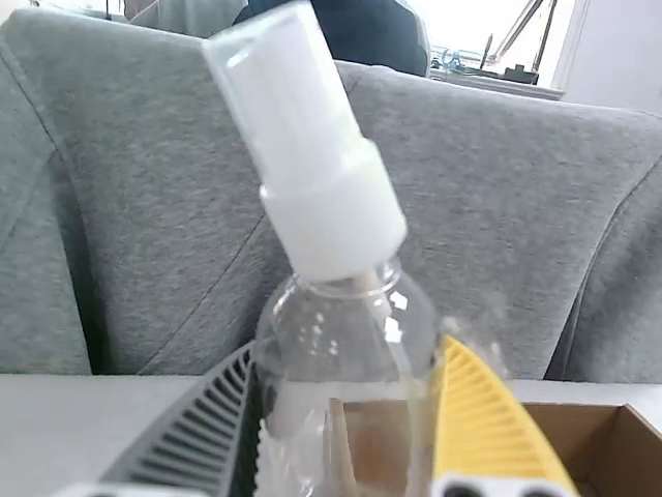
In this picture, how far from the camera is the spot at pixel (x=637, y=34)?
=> around 218.6 cm
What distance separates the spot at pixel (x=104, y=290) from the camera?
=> around 30.1 cm
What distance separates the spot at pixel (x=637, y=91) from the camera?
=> around 228.2 cm
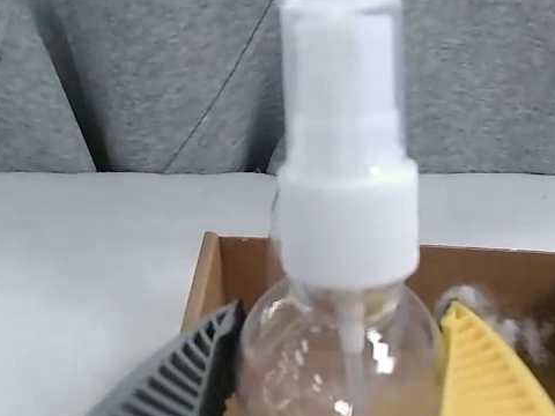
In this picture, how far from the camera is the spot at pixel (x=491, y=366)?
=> around 9.8 cm
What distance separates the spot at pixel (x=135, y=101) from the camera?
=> around 38.3 cm
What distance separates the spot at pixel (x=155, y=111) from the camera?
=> around 38.9 cm
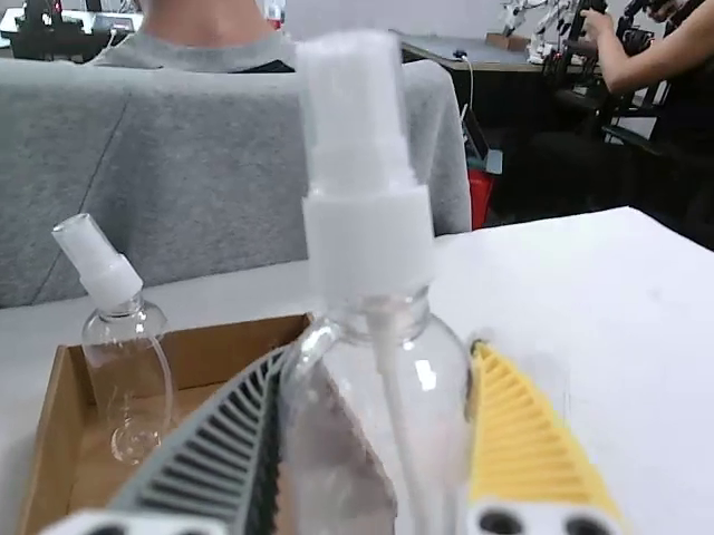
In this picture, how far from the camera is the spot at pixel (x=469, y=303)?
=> around 49.1 cm
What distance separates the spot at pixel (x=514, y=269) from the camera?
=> around 55.2 cm
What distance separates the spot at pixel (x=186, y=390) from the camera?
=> around 38.1 cm
